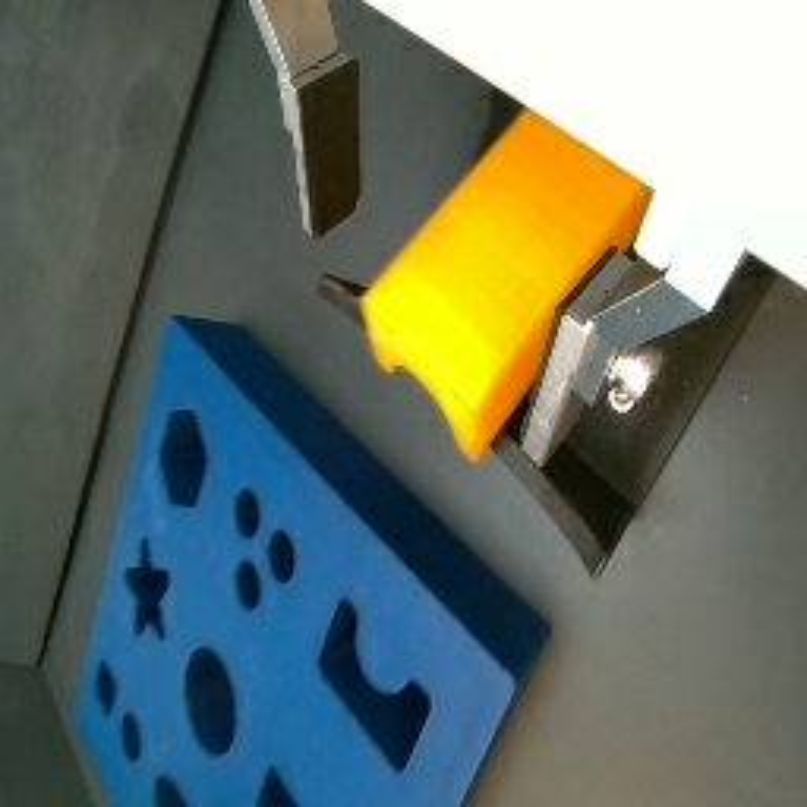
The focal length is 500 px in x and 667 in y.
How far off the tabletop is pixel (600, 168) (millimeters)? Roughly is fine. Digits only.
43
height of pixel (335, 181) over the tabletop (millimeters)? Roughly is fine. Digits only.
96
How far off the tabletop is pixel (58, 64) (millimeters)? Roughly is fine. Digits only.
65
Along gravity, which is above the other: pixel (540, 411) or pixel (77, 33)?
pixel (540, 411)
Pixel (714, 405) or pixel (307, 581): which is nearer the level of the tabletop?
pixel (714, 405)
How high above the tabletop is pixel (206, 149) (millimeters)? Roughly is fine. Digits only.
0
